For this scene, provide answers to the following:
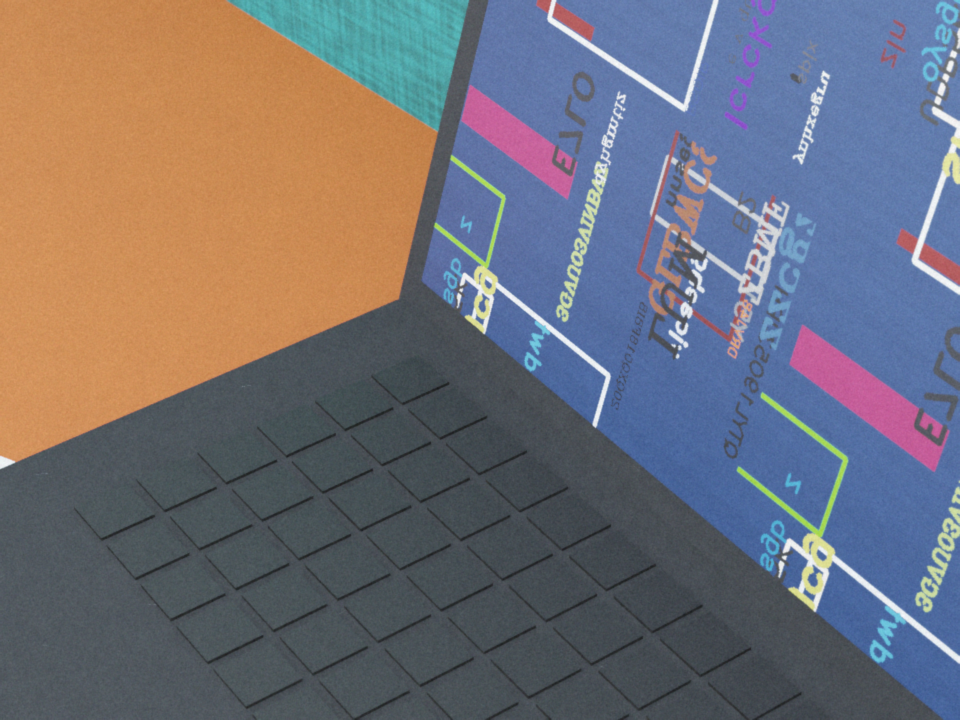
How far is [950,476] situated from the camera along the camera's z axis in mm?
540

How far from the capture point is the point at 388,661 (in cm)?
58.3

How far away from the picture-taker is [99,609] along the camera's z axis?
60.1 centimetres

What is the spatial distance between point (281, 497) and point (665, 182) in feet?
0.436

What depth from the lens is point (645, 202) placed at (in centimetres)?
61.3

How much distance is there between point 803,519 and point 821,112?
100 millimetres

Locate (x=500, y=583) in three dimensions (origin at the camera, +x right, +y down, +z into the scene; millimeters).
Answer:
(5, 57, 604)

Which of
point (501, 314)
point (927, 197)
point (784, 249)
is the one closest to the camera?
point (927, 197)

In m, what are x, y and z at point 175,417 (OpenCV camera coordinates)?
(-0.086, 0.016, 0.662)

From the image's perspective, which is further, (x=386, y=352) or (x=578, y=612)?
(x=386, y=352)

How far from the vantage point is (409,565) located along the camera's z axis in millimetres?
610

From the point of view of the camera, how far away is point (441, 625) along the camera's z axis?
1.939 feet

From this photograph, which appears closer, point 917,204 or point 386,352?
point 917,204

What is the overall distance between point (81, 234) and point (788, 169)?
277 millimetres

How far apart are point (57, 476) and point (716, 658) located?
0.190 m

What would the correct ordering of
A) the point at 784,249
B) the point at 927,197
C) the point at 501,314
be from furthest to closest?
the point at 501,314 → the point at 784,249 → the point at 927,197

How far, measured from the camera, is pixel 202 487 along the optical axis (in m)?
0.636

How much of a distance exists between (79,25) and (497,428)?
30.0 centimetres

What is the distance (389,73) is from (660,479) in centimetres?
24.3

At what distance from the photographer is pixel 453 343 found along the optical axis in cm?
68.6

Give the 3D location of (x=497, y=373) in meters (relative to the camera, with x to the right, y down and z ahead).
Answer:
(0.005, 0.004, 0.672)

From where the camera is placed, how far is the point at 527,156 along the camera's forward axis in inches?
25.59
